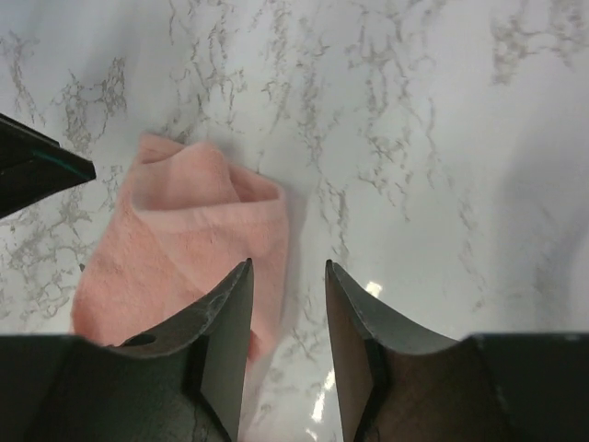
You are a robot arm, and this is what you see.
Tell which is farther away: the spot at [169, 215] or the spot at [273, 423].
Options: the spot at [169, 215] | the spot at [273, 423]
the spot at [273, 423]
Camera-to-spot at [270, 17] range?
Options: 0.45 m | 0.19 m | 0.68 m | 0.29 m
0.29 m
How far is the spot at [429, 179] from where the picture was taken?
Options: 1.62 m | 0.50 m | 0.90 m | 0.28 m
0.28 m
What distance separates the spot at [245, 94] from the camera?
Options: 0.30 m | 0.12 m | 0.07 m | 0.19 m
0.30 m
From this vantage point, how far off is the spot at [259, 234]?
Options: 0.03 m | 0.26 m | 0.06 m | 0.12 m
0.26 m
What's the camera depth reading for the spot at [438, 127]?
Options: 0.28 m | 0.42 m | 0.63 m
0.28 m
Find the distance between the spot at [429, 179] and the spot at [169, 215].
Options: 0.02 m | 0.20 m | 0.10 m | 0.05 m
0.20 m
